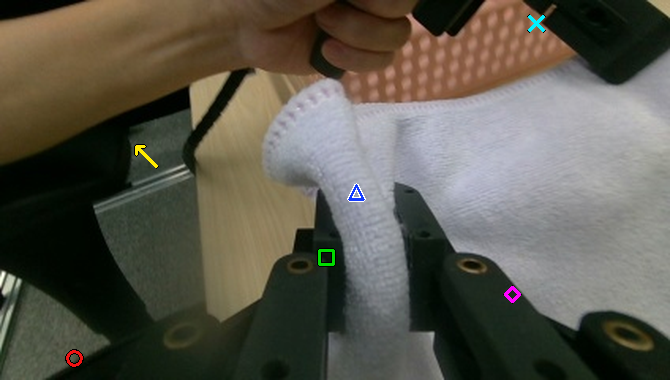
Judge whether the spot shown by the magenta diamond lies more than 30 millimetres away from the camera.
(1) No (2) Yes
(2)

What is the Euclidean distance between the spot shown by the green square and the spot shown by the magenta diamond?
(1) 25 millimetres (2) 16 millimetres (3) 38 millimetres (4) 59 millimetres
(3)

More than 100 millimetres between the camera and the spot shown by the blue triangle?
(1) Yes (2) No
(2)

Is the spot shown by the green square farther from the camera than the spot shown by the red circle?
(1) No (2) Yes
(1)

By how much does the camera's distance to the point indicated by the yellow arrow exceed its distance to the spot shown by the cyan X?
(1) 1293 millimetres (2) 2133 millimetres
(1)

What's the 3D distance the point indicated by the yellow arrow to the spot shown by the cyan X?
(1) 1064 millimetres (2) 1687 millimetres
(2)

